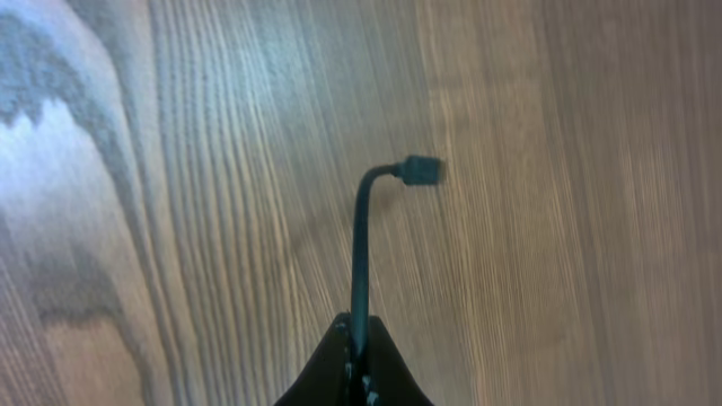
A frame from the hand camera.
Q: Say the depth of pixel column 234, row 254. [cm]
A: 24.1 centimeters
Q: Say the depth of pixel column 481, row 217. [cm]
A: 29.1 centimeters
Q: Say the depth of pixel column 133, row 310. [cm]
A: 22.7 centimeters
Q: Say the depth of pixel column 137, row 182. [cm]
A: 22.2 centimeters
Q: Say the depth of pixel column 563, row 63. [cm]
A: 30.0 centimeters
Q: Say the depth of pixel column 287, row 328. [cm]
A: 25.6 centimeters
